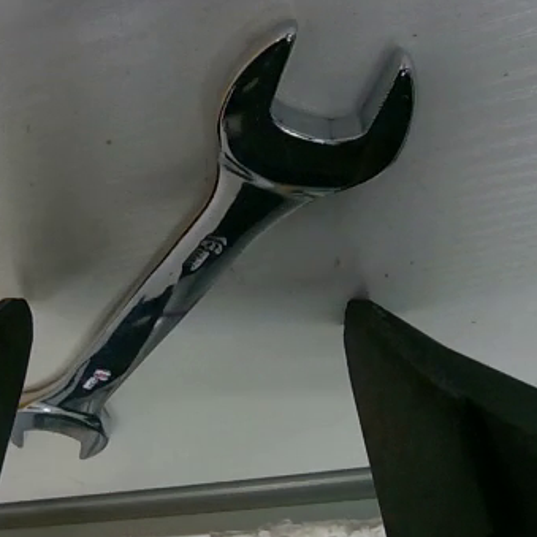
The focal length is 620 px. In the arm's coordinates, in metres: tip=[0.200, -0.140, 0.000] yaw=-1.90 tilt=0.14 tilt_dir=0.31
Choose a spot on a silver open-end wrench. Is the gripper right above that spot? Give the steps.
Silver open-end wrench: at (287, 156)
Spot straight below the gripper: (187, 308)
Gap right in the image ≈ 0.020 m
Gap up in the image ≈ 0.046 m
Image right, in the arm's axes = (cos(yaw), sin(yaw)) = (cos(-1.90), sin(-1.90)) = (-0.323, -0.946)
Image up, in the arm's axes = (-sin(yaw), cos(yaw)) = (0.946, -0.323)
Move = gap right × image right + gap up × image up = 0.020 × (-0.323, -0.946) + 0.046 × (0.946, -0.323) = (0.037, -0.034) m
Target = tip + move = (0.200, -0.140) + (0.037, -0.034) = (0.237, -0.174) m
Distance to move = √(0.037² + (-0.034)²) = 0.050 m
Lined up (within 0.02 m)? 0.050 ≥ 0.02, so no
